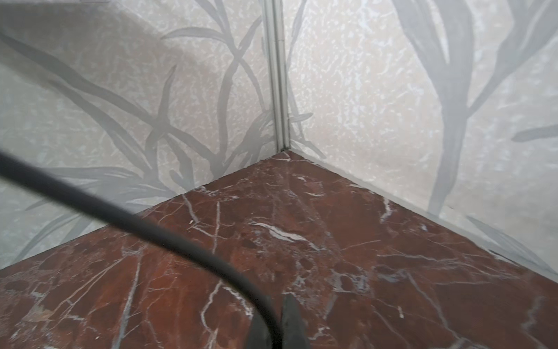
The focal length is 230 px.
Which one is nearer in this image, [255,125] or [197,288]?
[197,288]

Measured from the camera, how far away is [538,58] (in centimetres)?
25.6

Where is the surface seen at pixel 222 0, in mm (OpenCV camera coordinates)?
(-117, -336, 477)

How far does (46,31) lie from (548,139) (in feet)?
2.245

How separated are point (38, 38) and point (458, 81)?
612mm

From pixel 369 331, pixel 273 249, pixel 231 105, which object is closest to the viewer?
pixel 369 331

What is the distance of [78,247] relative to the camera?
1.239 feet

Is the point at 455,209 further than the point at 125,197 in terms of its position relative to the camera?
No

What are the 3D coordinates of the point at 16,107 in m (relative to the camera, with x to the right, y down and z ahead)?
(-0.416, -0.100, 0.361)

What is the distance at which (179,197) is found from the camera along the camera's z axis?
47.5 centimetres

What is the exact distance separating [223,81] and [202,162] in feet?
0.612

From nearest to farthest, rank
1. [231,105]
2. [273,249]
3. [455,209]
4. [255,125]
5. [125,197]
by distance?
1. [273,249]
2. [455,209]
3. [125,197]
4. [231,105]
5. [255,125]

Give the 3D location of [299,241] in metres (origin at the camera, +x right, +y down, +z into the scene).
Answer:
(0.030, 0.093, 0.349)

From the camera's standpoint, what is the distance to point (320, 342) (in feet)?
0.780

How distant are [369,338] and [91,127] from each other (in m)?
0.528

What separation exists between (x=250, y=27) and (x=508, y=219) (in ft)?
1.837

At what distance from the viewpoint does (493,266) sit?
0.956 feet

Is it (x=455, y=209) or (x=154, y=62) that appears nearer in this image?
(x=455, y=209)

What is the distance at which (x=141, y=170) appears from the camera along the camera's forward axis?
1.629 ft

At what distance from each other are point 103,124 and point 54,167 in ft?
0.355

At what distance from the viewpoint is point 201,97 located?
1.701 ft

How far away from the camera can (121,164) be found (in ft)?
1.545

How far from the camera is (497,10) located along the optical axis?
26.7 cm
